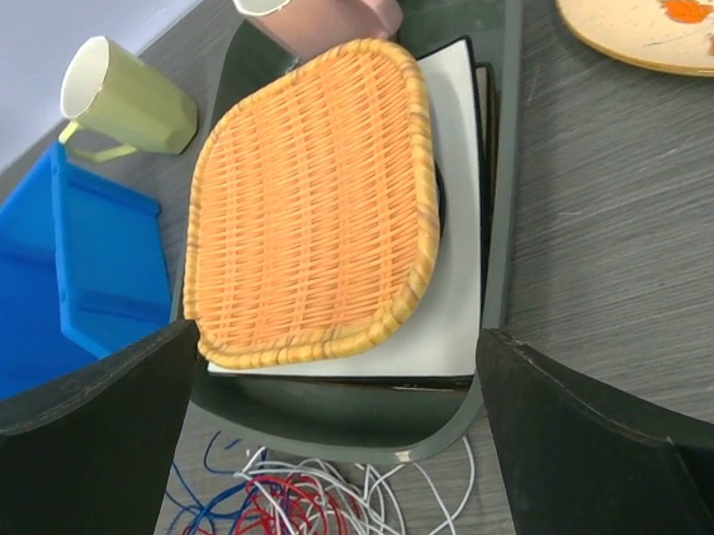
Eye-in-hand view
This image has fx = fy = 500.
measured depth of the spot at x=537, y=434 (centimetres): 10
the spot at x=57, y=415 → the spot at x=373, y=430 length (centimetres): 25
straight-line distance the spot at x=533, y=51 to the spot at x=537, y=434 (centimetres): 30
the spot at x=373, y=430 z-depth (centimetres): 31
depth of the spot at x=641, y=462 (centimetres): 7
